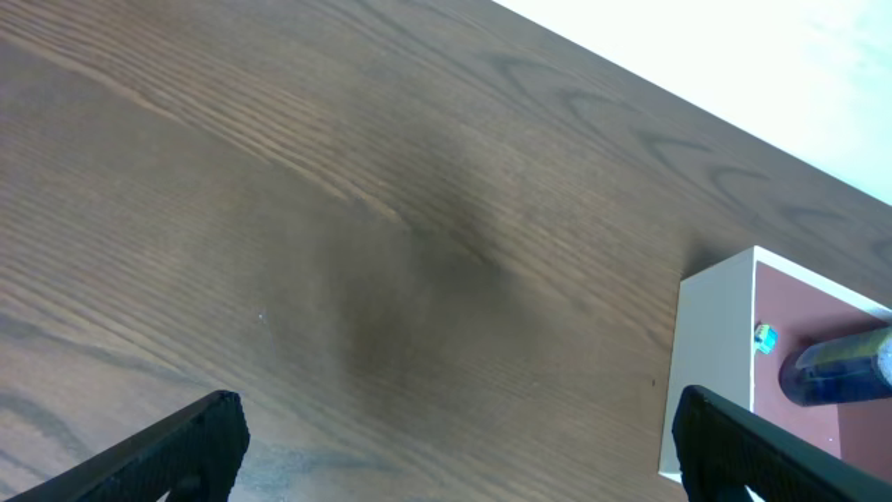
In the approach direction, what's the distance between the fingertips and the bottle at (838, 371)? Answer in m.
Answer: 0.219
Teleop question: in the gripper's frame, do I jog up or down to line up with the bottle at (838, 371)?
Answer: down
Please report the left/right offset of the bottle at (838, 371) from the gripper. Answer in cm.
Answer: right by 32.1
